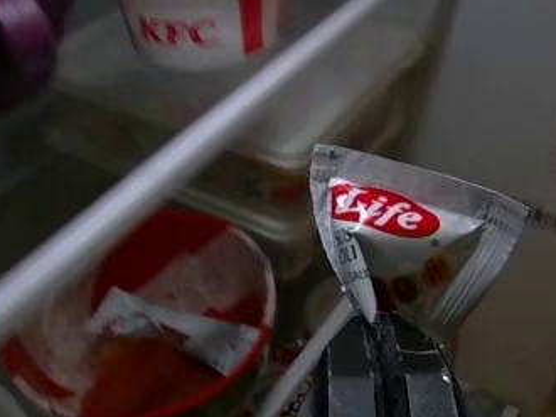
How far would I have to move to get from the spot at column 374, row 360 to the small silver sachet near column 410, row 243 in a straight line (cm)?
3.2
I'd like the distance from the camera to the red bowl near column 142, row 341. Answer in cm.
28.5
If I'm looking through this camera, how far away is the spot at column 61, row 247 (cm)?
17.3
If I drew a straight line from the spot at column 261, row 326 to the red bowl near column 142, row 341, how long would it be (cm)?
5.1
